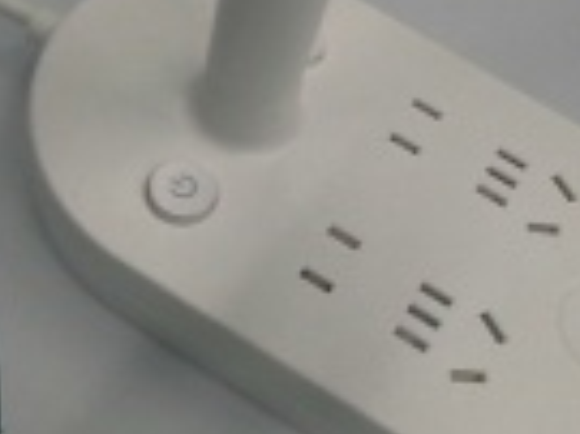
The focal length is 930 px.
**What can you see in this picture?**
I see a blurry close-up of a white power strip with rounded ends, several socket slots, a round power button and an upright stem.

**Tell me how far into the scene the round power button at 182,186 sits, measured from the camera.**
8.2 inches

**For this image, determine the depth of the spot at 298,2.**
7.0 inches

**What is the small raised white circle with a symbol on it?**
It is a power button.

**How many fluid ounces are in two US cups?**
16 fluid ounces.

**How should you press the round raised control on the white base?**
Gently, straight down, with one closed fingertip.

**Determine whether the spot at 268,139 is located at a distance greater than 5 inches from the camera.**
yep

